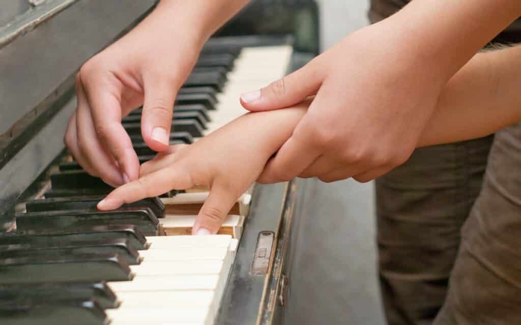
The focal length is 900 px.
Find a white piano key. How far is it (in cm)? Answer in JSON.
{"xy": [166, 283], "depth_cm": 44.1}
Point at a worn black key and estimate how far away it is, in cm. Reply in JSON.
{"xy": [89, 219], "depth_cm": 49.2}
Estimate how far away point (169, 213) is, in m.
0.52
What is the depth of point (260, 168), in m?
0.50
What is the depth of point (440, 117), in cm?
51.0
